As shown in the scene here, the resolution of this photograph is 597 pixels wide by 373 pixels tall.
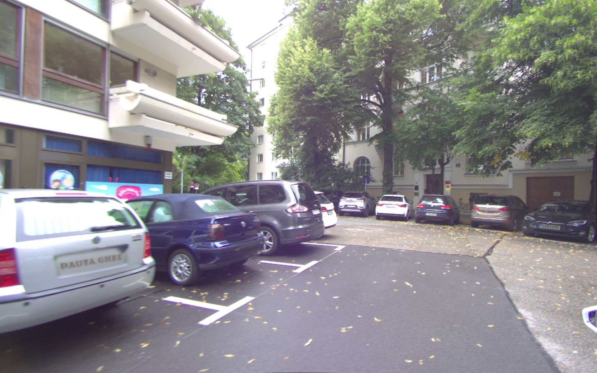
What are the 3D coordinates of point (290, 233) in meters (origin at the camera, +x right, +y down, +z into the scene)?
(-0.22, 0.97, 6.89)

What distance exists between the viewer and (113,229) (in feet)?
10.3

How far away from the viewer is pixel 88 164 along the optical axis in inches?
346

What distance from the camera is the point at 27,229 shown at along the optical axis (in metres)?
3.07

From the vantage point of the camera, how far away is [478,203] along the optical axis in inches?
544

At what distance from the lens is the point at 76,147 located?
8.51 m

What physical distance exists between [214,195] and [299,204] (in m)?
2.05

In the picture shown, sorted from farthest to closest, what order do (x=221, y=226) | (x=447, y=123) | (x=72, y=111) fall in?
(x=447, y=123)
(x=72, y=111)
(x=221, y=226)

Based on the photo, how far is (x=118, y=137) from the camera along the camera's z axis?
940 centimetres

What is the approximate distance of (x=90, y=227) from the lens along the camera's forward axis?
309cm

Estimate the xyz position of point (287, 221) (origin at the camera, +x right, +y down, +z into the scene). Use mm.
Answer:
(-310, 706, 6967)

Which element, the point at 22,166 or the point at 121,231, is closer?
the point at 121,231

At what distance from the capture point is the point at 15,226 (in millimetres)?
2612

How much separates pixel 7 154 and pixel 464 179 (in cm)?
2566

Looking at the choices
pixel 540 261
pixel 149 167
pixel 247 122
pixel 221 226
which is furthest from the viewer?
pixel 247 122

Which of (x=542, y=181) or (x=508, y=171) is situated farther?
(x=508, y=171)

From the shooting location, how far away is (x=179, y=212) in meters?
5.04

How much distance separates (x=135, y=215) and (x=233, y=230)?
5.80 feet

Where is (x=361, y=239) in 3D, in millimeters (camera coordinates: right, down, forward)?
(1791, 1448, 9067)

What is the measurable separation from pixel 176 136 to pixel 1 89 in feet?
14.7

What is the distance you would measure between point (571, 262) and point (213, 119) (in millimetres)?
10576

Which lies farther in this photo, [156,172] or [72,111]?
[156,172]

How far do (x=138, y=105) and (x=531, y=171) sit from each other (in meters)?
23.1
